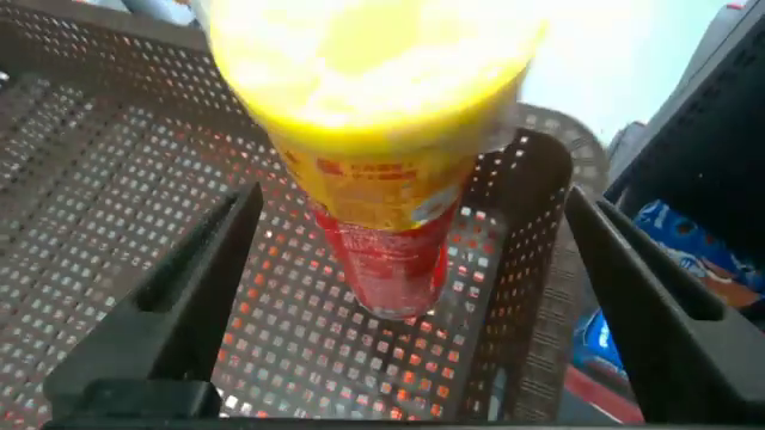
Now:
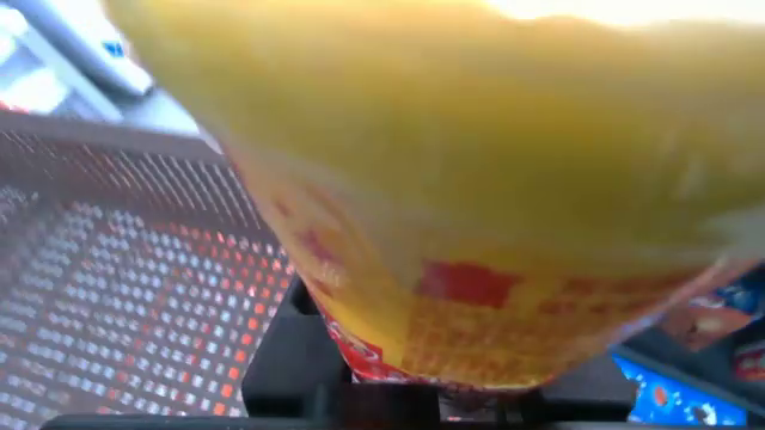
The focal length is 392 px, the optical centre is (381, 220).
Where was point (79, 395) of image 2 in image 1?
[130, 271]
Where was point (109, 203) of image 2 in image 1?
[162, 110]
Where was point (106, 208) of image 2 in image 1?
[160, 114]
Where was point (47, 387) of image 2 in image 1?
[102, 261]
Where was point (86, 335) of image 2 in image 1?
[137, 222]
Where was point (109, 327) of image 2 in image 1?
[157, 218]
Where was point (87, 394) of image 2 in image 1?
[137, 271]
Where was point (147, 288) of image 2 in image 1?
[193, 188]
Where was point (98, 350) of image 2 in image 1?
[147, 236]
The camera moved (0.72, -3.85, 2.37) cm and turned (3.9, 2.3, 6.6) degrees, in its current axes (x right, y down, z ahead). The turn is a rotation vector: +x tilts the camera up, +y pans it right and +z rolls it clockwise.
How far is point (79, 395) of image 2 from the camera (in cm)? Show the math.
Match in image 1: (130, 271)
Lens distortion: small
With the camera's turn undone = (130, 271) rotated by (-3.9, -2.3, -6.6) degrees = (113, 331)
Disparity in y = 331 - 395 = -64 px
Pixels from centre = 331 - 220 = 111 px
Depth = (focal length × move down - pixels from centre × move ahead) / disparity = (392 × (-3.85) - 111 × 2.37) / (-64) = (-1509.2 - 263.07) / (-64) = -1772.27 / (-64) = 27.7 cm
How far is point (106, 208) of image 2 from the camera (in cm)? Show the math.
Match in image 1: (160, 114)
Lens distortion: small
With the camera's turn undone = (160, 114) rotated by (-3.9, -2.3, -6.6) degrees = (133, 167)
Disparity in y = 167 - 208 = -41 px
Pixels from centre = 167 - 220 = -53 px
Depth = (focal length × move down - pixels from centre × move ahead) / disparity = (392 × (-3.85) - (-53) × 2.37) / (-41) = (-1509.2 - (-125.61)) / (-41) = -1383.59 / (-41) = 33.7 cm
